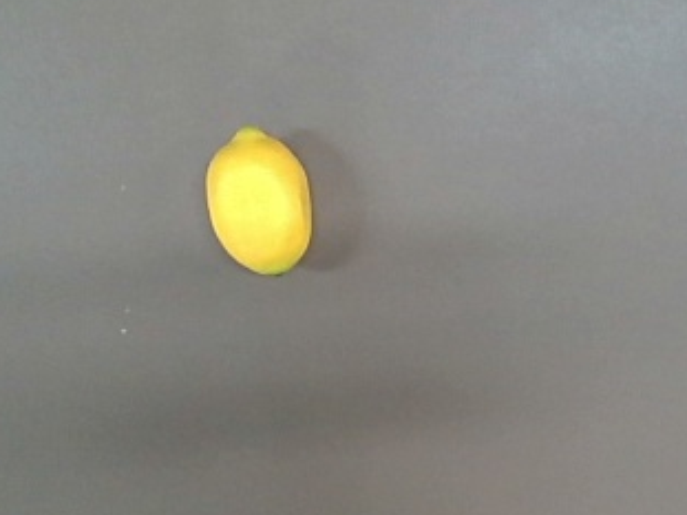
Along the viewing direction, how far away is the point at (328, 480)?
About 61.1 cm.
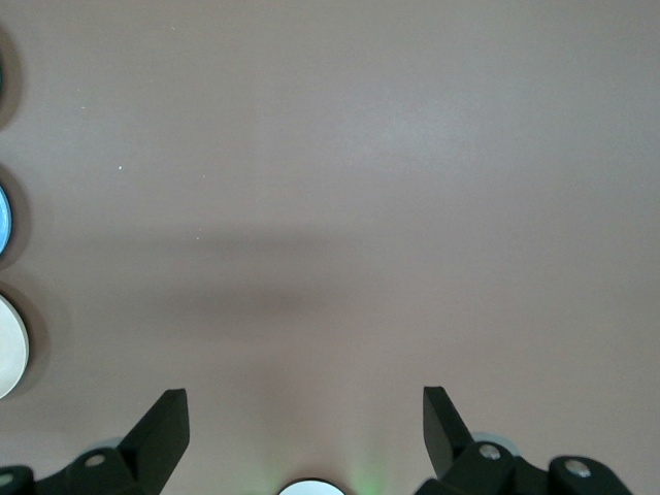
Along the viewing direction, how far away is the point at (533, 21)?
About 55.0 cm.
